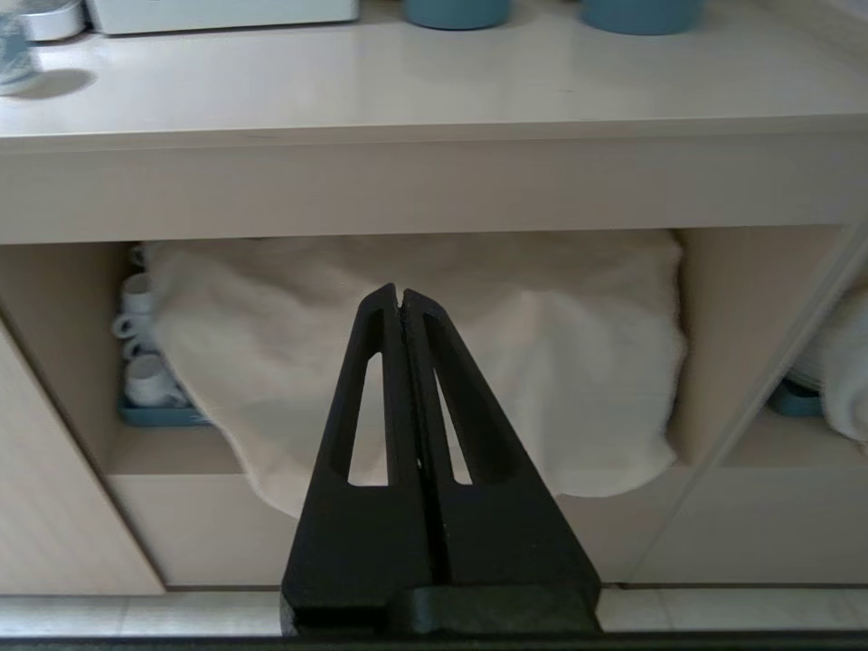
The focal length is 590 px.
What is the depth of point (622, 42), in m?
0.581
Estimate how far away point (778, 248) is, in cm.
61.8
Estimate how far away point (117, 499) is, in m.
0.855
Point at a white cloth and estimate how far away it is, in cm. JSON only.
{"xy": [559, 299], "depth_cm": 73.5}
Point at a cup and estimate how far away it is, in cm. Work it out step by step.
Position in the image: (153, 390)
Opposite edges: (155, 354), (155, 406)
Size in the image = 406 - 354 = 52 px
Actual size ≈ 7.5 cm
Distance = focal length × actual size / size in the image = 590 × 7.5 / 52 = 85.1 cm
